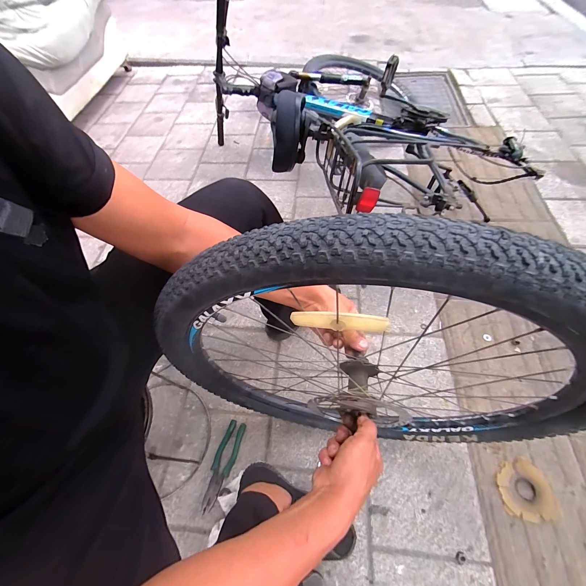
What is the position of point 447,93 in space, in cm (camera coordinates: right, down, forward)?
(88.9, -114.9, 158.2)

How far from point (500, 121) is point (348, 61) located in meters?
0.835

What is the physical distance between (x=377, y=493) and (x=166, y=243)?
2.298 ft

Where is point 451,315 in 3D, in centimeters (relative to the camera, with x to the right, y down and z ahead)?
(49.9, 7.1, 86.8)

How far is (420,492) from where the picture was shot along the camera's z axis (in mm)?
632

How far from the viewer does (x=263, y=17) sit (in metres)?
2.066

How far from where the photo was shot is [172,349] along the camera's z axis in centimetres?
43.5

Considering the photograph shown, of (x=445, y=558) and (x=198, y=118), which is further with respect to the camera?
(x=198, y=118)

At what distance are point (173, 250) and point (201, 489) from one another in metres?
0.618

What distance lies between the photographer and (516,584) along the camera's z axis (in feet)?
1.764

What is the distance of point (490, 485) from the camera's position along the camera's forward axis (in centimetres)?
63.0

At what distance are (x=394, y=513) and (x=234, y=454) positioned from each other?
0.395 m

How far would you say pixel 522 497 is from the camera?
2.003 ft

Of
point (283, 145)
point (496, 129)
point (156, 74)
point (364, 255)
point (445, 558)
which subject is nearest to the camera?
point (364, 255)

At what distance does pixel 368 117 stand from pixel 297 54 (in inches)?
49.22

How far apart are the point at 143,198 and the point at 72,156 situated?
7.6 cm

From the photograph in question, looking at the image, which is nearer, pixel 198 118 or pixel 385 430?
pixel 385 430

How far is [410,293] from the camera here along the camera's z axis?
0.913 meters

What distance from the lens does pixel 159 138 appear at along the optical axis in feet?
4.810

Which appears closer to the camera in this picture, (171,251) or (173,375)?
(171,251)

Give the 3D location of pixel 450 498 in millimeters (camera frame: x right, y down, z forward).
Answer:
(356, 464, 621)

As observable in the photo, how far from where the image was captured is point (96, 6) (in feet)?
4.795

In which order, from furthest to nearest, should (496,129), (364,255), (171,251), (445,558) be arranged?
(496,129) → (445,558) → (171,251) → (364,255)
